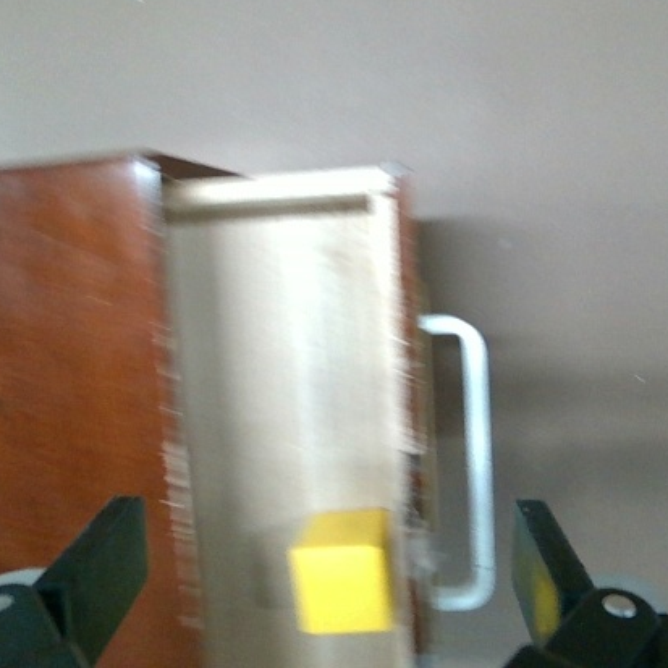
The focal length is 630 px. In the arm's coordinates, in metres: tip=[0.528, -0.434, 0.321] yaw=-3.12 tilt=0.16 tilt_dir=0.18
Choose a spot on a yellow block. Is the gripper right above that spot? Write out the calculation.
Yellow block: pixel (342, 591)
Going straight down, the gripper lands at: (391, 363)
Offset right in the image ≈ -0.028 m
Offset up in the image ≈ -0.126 m
Image right, in the arm's axes = (cos(yaw), sin(yaw)) = (cos(-3.12), sin(-3.12)) = (-1.000, -0.022)
Image up, in the arm's axes = (-sin(yaw), cos(yaw)) = (0.022, -1.000)
Move = offset right × image right + offset up × image up = -0.028 × (-1.000, -0.022) + (-0.126) × (0.022, -1.000) = (0.025, 0.127) m
Goal = tip + move = (0.528, -0.434) + (0.025, 0.127) = (0.553, -0.307) m
Length of the move = √(0.025² + 0.127²) = 0.129 m
Lined up (within 0.02 m)? 0.129 ≥ 0.02, so no
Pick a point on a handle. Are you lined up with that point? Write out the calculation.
Handle: pixel (469, 458)
Going straight down, the gripper lands at: (391, 363)
Offset right in the image ≈ 0.045 m
Offset up in the image ≈ -0.113 m
Image right, in the arm's axes = (cos(yaw), sin(yaw)) = (cos(-3.12), sin(-3.12)) = (-1.000, -0.022)
Image up, in the arm's axes = (-sin(yaw), cos(yaw)) = (0.022, -1.000)
Move = offset right × image right + offset up × image up = 0.045 × (-1.000, -0.022) + (-0.113) × (0.022, -1.000) = (-0.047, 0.112) m
Goal = tip + move = (0.528, -0.434) + (-0.047, 0.112) = (0.481, -0.322) m
Length of the move = √((-0.047)² + 0.112²) = 0.121 m
Lined up (within 0.02 m)? 0.121 ≥ 0.02, so no
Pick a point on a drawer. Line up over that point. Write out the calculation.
Drawer: pixel (288, 408)
Going straight down, the gripper lands at: (391, 363)
Offset right in the image ≈ -0.066 m
Offset up in the image ≈ -0.035 m
Image right, in the arm's axes = (cos(yaw), sin(yaw)) = (cos(-3.12), sin(-3.12)) = (-1.000, -0.022)
Image up, in the arm's axes = (-sin(yaw), cos(yaw)) = (0.022, -1.000)
Move = offset right × image right + offset up × image up = -0.066 × (-1.000, -0.022) + (-0.035) × (0.022, -1.000) = (0.065, 0.036) m
Goal = tip + move = (0.528, -0.434) + (0.065, 0.036) = (0.593, -0.398) m
Length of the move = √(0.065² + 0.036²) = 0.074 m
Lined up already (within 0.02 m)? 0.074 ≥ 0.02, so no
